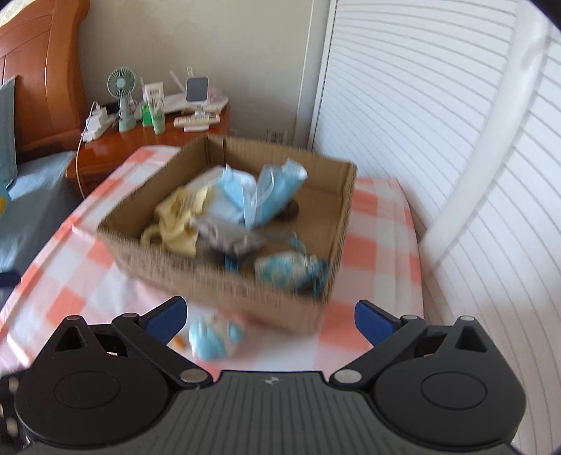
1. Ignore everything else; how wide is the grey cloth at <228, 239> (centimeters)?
3.3 cm
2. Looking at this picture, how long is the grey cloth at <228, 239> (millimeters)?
82 mm
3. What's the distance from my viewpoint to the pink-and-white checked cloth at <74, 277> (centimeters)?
28.2 cm
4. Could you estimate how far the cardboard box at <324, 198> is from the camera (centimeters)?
39.7 cm
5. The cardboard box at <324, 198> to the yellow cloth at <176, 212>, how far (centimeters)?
22.0 cm
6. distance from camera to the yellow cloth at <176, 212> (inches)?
12.6 in
